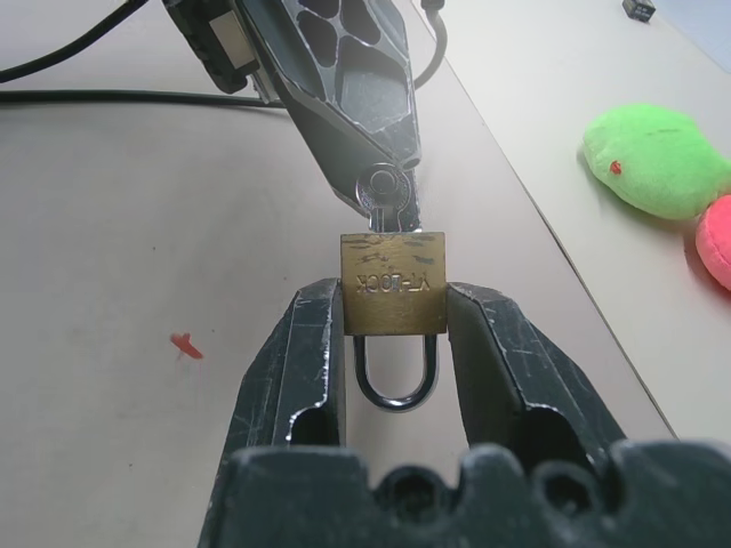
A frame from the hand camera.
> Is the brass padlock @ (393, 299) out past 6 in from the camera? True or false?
false
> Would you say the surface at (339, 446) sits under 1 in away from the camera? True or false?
false
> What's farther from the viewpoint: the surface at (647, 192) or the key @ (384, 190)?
the surface at (647, 192)
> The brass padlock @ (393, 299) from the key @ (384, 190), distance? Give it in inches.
around 1.1 in
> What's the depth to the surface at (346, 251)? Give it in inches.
around 4.3 in
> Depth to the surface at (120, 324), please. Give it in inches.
around 7.3 in
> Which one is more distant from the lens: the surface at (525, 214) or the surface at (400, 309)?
the surface at (525, 214)
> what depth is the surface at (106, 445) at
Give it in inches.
around 6.2 in
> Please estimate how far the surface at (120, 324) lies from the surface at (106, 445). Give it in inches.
around 1.9 in
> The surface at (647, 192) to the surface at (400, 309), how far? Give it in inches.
around 9.0 in
